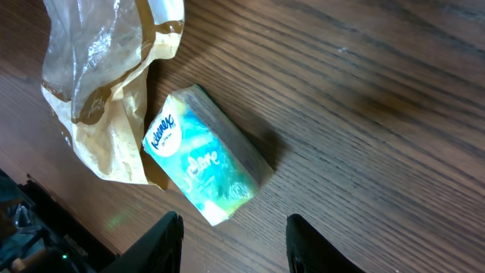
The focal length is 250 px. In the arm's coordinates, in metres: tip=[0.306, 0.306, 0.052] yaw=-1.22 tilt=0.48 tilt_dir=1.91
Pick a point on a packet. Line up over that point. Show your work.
Packet: at (195, 144)
Where the gripper would land: (288, 158)
Gap right in the image ≈ -0.047 m
Gap up in the image ≈ 0.009 m
Image right, in the arm's axes = (cos(yaw), sin(yaw)) = (cos(-1.22), sin(-1.22)) = (0.344, -0.939)
Image up, in the arm's axes = (-sin(yaw), cos(yaw)) = (0.939, 0.344)
Move = gap right × image right + gap up × image up = -0.047 × (0.344, -0.939) + 0.009 × (0.939, 0.344) = (-0.008, 0.047) m
Goal = tip + move = (0.306, 0.306) + (-0.008, 0.047) = (0.298, 0.353) m
Length of the move = √((-0.008)² + 0.047²) = 0.048 m
Lined up already (within 0.02 m)? 0.048 ≥ 0.02, so no
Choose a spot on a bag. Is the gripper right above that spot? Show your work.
Bag: at (111, 34)
Where the gripper would land: (288, 158)
Gap right in the image ≈ -0.066 m
Gap up in the image ≈ 0.067 m
Image right, in the arm's axes = (cos(yaw), sin(yaw)) = (cos(-1.22), sin(-1.22)) = (0.344, -0.939)
Image up, in the arm's axes = (-sin(yaw), cos(yaw)) = (0.939, 0.344)
Move = gap right × image right + gap up × image up = -0.066 × (0.344, -0.939) + 0.067 × (0.939, 0.344) = (0.040, 0.085) m
Goal = tip + move = (0.306, 0.306) + (0.040, 0.085) = (0.346, 0.391) m
Length of the move = √(0.040² + 0.085²) = 0.094 m
Lined up (within 0.02 m)? 0.094 ≥ 0.02, so no
